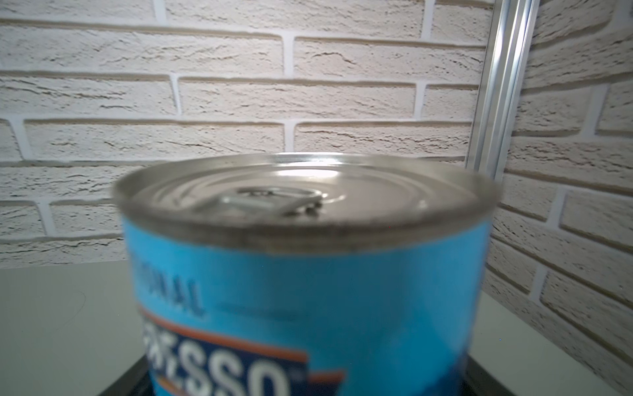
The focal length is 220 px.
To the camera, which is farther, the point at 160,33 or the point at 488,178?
the point at 488,178

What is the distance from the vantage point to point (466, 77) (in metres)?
0.31

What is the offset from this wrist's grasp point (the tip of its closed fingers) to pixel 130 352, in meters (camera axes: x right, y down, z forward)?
(-0.104, 0.040, 0.041)

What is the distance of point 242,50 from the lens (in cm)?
26.6

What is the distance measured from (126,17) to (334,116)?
0.26 metres

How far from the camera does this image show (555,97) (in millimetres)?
252

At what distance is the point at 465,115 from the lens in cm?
32.3

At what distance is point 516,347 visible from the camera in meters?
0.14

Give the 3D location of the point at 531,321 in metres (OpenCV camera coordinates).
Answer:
(0.292, 0.153, 0.284)

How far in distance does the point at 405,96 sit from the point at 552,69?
15.4cm

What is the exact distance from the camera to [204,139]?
28.7 cm

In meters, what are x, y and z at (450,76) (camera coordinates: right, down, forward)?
(0.203, -0.150, 0.306)

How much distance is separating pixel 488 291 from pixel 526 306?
0.05 m

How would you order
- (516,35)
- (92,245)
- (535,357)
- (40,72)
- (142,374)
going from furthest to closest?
1. (92,245)
2. (516,35)
3. (40,72)
4. (535,357)
5. (142,374)

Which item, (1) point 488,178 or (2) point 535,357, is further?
(1) point 488,178

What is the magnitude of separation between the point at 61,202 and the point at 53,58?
0.527 feet

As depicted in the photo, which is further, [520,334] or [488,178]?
[488,178]

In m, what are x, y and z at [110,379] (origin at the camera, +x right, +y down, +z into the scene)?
(-0.104, 0.094, 0.120)

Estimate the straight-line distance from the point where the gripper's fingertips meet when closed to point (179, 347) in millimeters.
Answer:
52

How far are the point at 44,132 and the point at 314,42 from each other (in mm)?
339

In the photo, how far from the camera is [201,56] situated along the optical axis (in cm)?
26.2

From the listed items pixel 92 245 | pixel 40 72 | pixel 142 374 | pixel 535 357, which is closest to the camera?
pixel 142 374

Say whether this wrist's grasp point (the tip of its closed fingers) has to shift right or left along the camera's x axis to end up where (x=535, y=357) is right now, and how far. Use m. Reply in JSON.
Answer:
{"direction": "right", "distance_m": 0.138}

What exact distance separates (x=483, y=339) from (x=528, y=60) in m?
0.32

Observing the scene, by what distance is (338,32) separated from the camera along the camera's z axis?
274mm

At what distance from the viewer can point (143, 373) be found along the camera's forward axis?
0.06 meters

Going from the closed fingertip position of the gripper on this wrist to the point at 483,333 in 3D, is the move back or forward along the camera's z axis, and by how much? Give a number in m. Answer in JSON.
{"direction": "forward", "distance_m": 0.052}
